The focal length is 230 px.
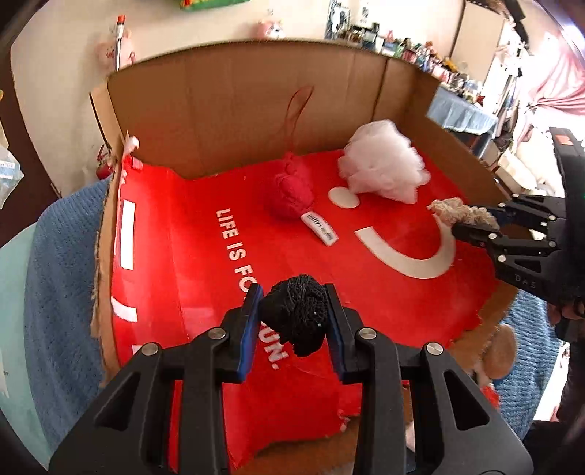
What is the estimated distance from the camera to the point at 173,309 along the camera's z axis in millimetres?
126

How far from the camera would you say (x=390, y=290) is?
0.547 feet

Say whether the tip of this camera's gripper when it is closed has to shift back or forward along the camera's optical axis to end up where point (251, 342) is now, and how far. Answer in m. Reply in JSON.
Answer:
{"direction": "back", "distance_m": 0.051}

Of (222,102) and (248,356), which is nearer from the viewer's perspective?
(248,356)

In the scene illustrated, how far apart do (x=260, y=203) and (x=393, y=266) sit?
133 mm

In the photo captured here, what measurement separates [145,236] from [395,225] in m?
0.22

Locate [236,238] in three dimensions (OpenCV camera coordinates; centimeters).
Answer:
(-4.5, 0.4, 18.5)

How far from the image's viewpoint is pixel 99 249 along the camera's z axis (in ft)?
0.30

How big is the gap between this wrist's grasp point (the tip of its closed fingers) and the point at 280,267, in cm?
4.3

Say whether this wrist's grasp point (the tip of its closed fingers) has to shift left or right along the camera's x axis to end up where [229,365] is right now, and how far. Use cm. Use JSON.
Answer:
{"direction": "left", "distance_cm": 1.9}

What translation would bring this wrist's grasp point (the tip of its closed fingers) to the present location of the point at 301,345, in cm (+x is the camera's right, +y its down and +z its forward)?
(0.5, 1.3, -4.2)

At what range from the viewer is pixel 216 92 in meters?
0.16

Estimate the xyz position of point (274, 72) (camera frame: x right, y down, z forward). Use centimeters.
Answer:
(-1.4, -14.4, 16.4)

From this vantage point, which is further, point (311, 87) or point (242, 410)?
point (311, 87)

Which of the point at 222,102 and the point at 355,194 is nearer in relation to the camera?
the point at 222,102

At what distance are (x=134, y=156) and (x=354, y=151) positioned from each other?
214 millimetres

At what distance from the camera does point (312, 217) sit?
0.635 feet

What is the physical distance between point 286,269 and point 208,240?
0.226 ft

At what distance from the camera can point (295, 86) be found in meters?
0.18

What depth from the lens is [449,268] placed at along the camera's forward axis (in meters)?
0.19

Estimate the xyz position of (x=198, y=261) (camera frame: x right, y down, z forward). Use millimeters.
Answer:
(-71, 22, 164)

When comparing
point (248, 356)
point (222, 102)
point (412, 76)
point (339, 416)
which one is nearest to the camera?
point (248, 356)

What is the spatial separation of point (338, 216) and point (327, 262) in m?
0.05

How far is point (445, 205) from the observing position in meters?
0.18

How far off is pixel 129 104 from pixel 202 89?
0.214 ft

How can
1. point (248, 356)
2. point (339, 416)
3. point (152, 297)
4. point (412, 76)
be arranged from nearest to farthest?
point (248, 356), point (339, 416), point (152, 297), point (412, 76)

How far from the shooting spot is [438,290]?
17.0 centimetres
